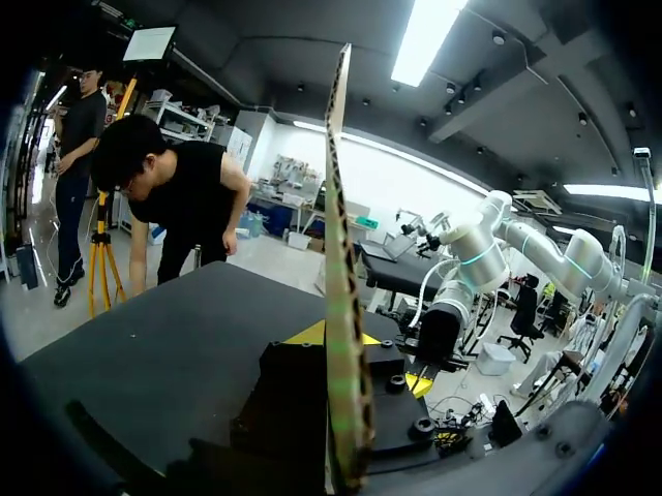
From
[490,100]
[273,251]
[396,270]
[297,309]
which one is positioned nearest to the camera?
[297,309]

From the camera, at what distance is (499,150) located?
3319 mm

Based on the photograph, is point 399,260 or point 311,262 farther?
point 311,262

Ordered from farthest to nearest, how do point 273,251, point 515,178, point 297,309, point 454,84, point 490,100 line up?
1. point 515,178
2. point 273,251
3. point 454,84
4. point 490,100
5. point 297,309

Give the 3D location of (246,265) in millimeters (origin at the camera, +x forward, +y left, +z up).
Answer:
(2650, 1105, -287)

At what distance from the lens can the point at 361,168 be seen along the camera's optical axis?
4634mm

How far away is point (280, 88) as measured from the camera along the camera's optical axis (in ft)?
12.701

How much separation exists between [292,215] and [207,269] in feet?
12.871

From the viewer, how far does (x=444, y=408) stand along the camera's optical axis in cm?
107.2

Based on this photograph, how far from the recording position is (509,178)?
13.086 feet

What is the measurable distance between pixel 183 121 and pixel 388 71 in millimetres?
3109

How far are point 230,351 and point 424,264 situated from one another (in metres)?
1.985

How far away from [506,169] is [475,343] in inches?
181.44

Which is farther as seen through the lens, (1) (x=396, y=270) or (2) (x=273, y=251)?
(2) (x=273, y=251)

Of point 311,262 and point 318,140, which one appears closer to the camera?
point 311,262

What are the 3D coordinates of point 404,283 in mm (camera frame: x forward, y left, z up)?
(1277, -443, -252)

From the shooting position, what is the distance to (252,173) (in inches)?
173.44

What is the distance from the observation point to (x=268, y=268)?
2.793 m

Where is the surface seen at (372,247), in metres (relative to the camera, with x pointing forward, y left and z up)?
(1.929, -0.357, -0.042)

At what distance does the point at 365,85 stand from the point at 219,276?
3.954 m

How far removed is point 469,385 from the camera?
4.387ft

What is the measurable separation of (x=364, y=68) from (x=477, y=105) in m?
1.793

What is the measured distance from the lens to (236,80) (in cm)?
305.5
